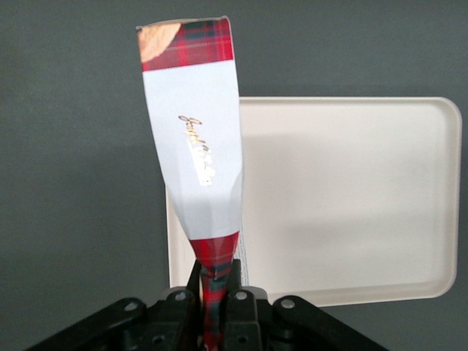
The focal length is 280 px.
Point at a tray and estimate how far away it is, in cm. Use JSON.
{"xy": [349, 213], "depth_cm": 39.2}
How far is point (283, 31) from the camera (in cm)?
36.3
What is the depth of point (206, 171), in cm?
11.6
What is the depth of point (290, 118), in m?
0.373
